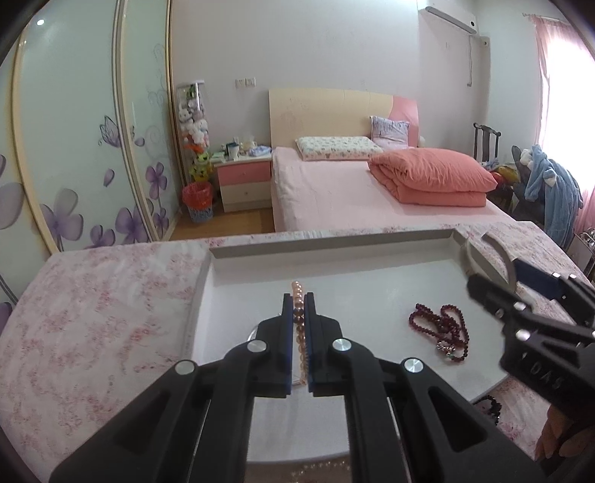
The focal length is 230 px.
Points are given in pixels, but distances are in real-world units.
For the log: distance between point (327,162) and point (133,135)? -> 136.2 centimeters
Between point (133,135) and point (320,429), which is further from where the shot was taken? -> Point (133,135)
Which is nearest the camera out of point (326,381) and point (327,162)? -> Point (326,381)
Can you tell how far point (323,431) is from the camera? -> 12.0 centimeters
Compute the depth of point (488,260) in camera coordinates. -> 21.4 centimeters
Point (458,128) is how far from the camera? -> 206.7 centimeters
